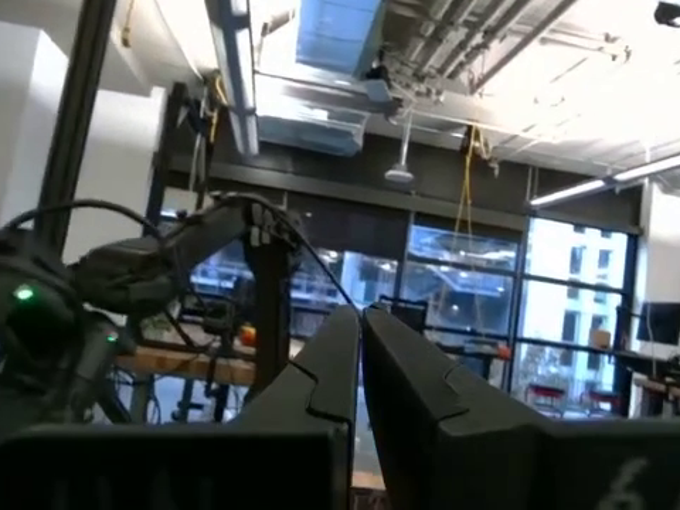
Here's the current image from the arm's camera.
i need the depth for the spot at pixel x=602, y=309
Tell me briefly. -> Approximately 4.80 meters.
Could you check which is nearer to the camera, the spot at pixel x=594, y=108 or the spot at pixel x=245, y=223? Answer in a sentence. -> The closer one is the spot at pixel x=245, y=223.
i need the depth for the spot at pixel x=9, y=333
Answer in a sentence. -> It's roughly 0.29 meters from the lens.
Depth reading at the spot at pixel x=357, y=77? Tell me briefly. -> Somewhere near 3.15 meters.
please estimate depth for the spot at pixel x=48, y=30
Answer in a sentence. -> I'd say 3.66 meters.
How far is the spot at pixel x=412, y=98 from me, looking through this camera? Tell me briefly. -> Somewhere near 3.59 meters.
